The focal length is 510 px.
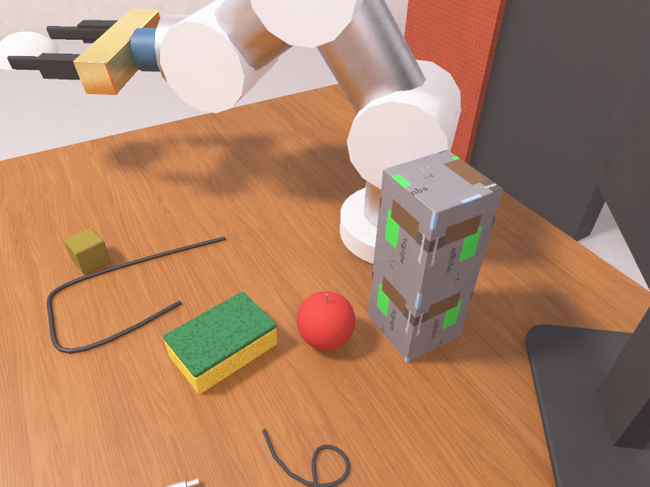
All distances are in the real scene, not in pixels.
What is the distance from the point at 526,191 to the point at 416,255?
147.4cm

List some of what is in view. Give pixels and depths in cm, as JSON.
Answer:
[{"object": "bowl", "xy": [24, 46], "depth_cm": 65.5}, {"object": "block", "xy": [87, 251], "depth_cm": 60.1}]

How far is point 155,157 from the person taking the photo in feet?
2.69

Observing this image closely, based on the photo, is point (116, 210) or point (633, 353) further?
point (116, 210)

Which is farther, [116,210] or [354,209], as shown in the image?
[116,210]

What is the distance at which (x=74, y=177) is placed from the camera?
2.537 feet

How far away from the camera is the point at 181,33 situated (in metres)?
0.57

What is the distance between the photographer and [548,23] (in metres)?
1.49

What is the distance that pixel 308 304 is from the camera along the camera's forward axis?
51.4 cm

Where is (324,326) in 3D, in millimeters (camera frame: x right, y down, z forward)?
(0, 81, 499)

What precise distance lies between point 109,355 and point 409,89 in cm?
41.1

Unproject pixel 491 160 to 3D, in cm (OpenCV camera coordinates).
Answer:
(60.5, -30.3, 186.7)

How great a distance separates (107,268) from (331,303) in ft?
0.95

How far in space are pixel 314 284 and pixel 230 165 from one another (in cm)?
29.3

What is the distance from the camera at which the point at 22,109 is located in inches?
92.31

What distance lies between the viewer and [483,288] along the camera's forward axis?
0.61m

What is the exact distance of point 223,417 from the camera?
1.558 ft

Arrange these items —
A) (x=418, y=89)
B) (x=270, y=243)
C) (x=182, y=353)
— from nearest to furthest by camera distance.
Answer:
1. (x=182, y=353)
2. (x=418, y=89)
3. (x=270, y=243)
